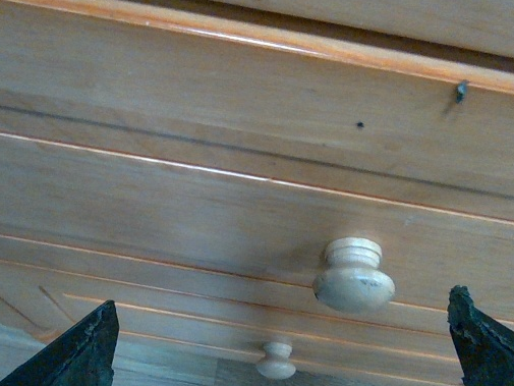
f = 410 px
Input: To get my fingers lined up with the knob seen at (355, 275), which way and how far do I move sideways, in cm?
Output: right by 2.3 centimetres
